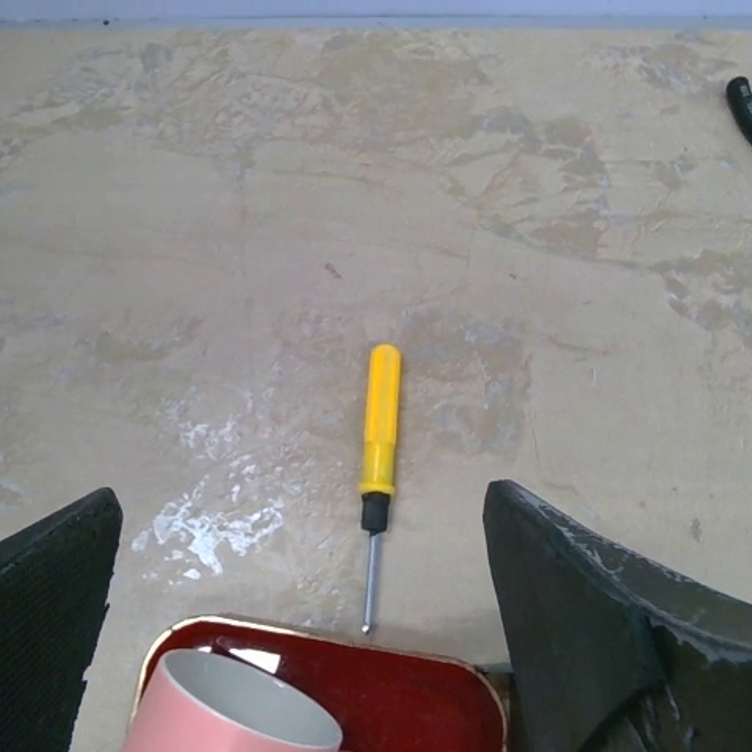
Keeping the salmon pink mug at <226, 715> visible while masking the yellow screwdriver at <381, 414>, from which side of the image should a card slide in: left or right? Right.
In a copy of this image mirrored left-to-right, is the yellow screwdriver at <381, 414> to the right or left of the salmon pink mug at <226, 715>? Left.
